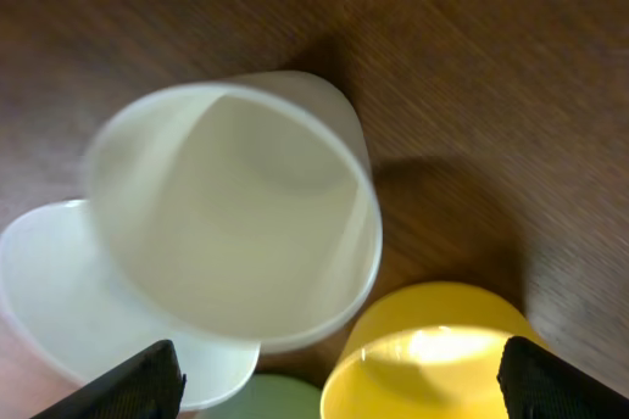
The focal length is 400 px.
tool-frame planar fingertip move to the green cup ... Left 3.9 cm and down 11.8 cm.
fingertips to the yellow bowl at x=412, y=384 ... Right 4.1 cm, down 12.0 cm and forward 9.9 cm.
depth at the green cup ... 21.7 cm.
